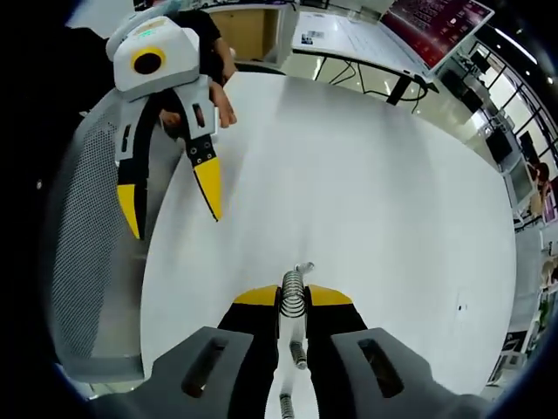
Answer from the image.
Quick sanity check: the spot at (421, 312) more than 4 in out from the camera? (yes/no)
Yes
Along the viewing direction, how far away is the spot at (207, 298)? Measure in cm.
20 cm
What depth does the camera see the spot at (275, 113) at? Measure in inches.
12 in
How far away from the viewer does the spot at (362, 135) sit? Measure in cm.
32 cm
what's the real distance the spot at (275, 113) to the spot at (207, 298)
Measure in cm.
32 cm
